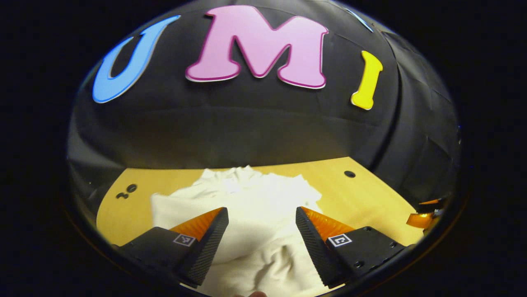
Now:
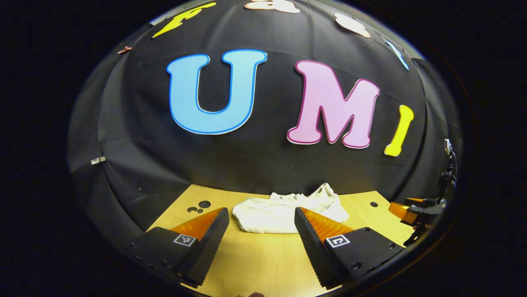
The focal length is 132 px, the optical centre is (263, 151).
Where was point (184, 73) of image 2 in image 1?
out of view
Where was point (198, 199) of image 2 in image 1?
[127, 184]
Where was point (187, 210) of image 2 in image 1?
[116, 197]
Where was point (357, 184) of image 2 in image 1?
[322, 147]
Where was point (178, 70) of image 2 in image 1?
out of view
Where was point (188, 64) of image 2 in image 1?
out of view
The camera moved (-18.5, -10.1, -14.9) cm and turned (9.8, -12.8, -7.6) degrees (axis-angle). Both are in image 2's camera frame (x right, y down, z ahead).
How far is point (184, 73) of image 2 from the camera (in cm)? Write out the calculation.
In image 1: out of view, so can't triangulate
Estimated depth ≈ 31.7 cm
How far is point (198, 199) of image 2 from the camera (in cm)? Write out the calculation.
In image 1: (127, 184)
Lens distortion: too large to triangulate
Estimated depth ≈ 50.8 cm
